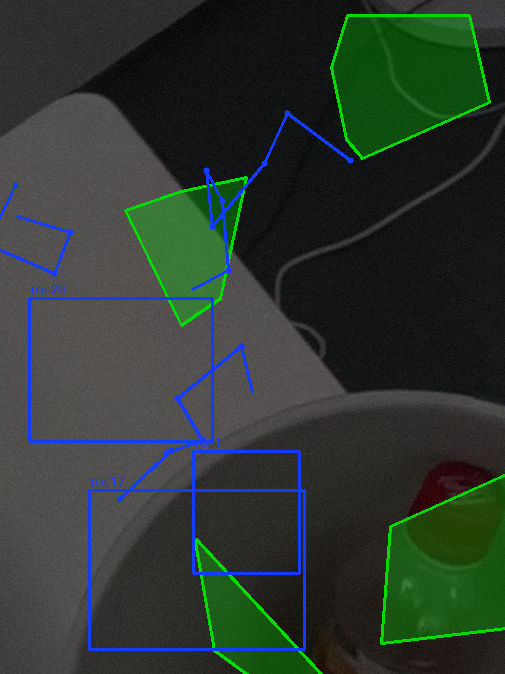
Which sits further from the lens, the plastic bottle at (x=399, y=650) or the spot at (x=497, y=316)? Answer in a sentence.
Between the spot at (x=497, y=316) and the plastic bottle at (x=399, y=650), the object deeper in the scene is the spot at (x=497, y=316).

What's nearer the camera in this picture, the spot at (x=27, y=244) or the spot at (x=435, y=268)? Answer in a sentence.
Of the spot at (x=27, y=244) and the spot at (x=435, y=268), nearest the camera position is the spot at (x=27, y=244).

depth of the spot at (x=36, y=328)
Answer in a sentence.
The z-distance from the camera to the spot at (x=36, y=328) is 24.1 in.

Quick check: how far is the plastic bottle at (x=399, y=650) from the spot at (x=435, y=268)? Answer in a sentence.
The plastic bottle at (x=399, y=650) and the spot at (x=435, y=268) are 45.3 in apart.

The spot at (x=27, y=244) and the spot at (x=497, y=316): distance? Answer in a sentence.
The spot at (x=497, y=316) lies at a distance from the spot at (x=27, y=244) of about 34.7 in.

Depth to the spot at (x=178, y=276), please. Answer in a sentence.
The spot at (x=178, y=276) lies at roughly 23.7 in from the camera.

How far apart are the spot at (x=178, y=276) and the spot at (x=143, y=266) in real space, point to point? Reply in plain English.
Straight-line distance, the spot at (x=178, y=276) to the spot at (x=143, y=266): 1.2 in.

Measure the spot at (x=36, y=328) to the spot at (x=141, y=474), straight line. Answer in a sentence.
The spot at (x=36, y=328) and the spot at (x=141, y=474) are 5.9 in apart.

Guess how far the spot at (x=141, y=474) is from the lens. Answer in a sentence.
The spot at (x=141, y=474) has a depth from the camera of 21.0 in.

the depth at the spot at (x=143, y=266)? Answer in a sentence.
Seen from the camera, the spot at (x=143, y=266) lies at a depth of 24.1 in.

